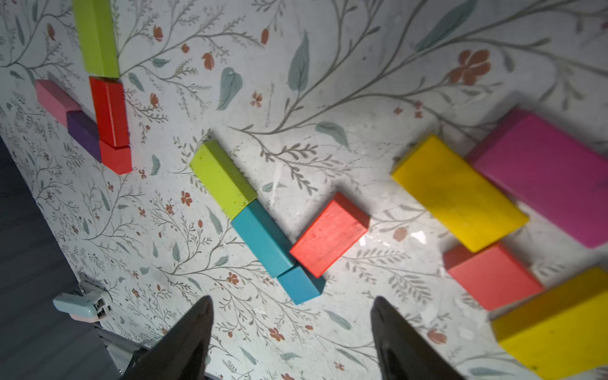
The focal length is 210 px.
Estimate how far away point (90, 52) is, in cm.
19.7
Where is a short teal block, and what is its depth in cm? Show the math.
Location: (299, 285)
Opposite edges: (293, 267), (313, 298)
Size in pixels = sqrt((313 - 293)^2 + (298 - 267)^2) = 37 px
True size ≈ 2.9 cm
Depth = focal length * true size / size in pixels = 210 * 2.9 / 37 = 16.5 cm
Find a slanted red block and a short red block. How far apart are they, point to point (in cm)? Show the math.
Slanted red block: pixel (329, 233), depth ≈ 15.0 cm
Short red block: pixel (114, 159), depth ≈ 23.4 cm
Gap across the image ≈ 23.0 cm
Depth gap = 23.4 - 15.0 = 8.4 cm
Distance = sqrt(gap across the image^2 + depth gap^2) = sqrt(23.0^2 + 8.4^2) = 24.5 cm
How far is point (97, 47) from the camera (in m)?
0.192
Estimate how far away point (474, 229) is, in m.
0.112
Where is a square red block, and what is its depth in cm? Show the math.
Location: (494, 276)
Opposite edges: (470, 294), (511, 253)
Size in pixels = sqrt((511 - 470)^2 + (294 - 253)^2) = 58 px
True size ≈ 3.0 cm
Depth = focal length * true size / size in pixels = 210 * 3.0 / 58 = 10.9 cm
